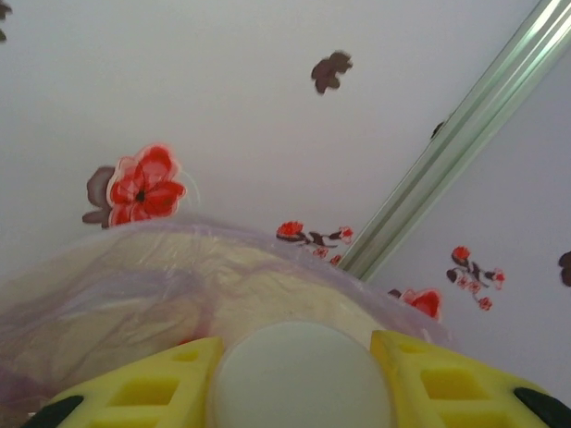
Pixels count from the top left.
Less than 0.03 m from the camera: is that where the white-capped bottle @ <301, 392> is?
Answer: nope
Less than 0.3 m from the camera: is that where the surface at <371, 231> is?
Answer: nope
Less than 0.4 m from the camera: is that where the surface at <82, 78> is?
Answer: yep
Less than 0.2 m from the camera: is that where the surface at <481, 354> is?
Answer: nope
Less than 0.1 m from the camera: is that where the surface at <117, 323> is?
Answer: nope
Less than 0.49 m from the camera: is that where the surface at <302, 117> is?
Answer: yep
